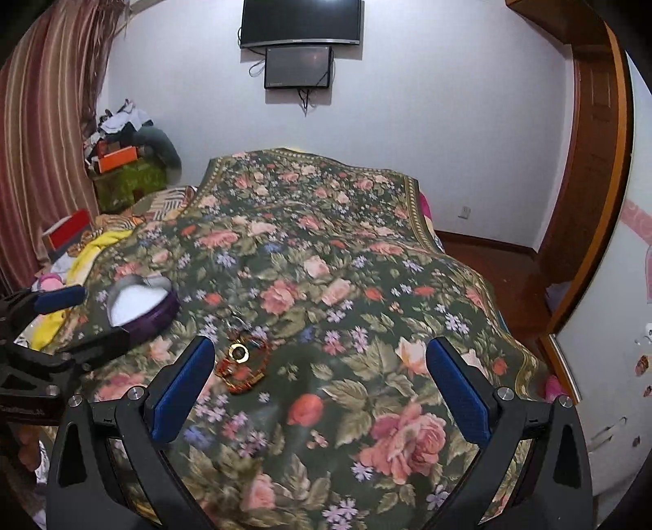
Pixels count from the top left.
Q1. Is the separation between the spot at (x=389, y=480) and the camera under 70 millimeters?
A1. No.

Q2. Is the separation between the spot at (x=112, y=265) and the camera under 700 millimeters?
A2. Yes.

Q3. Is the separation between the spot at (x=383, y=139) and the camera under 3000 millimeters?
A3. Yes.

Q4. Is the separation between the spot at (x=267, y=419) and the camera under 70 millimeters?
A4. No.

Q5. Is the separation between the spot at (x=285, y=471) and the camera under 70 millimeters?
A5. No.

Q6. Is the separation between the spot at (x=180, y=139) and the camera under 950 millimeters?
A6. No.

